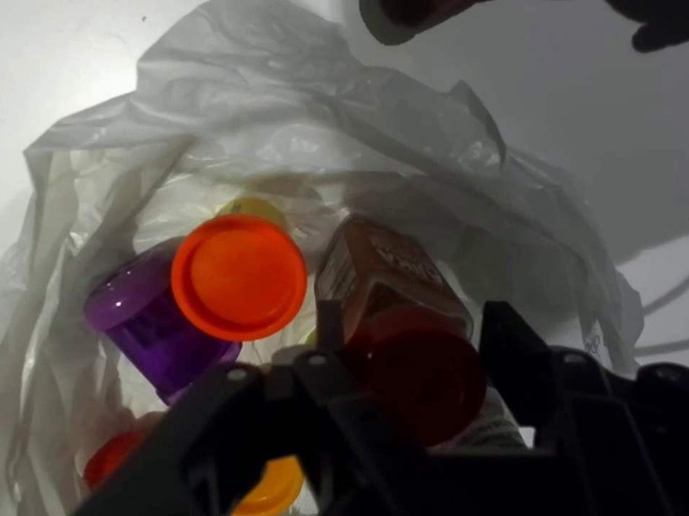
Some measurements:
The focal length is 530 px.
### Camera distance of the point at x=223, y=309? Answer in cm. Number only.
20.3

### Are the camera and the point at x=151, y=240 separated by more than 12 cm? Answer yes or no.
Yes

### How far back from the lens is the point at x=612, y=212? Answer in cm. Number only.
25.9

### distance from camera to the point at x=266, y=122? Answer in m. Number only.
0.171

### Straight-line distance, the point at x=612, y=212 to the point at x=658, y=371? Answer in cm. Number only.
15.6

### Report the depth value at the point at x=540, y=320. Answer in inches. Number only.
10.0

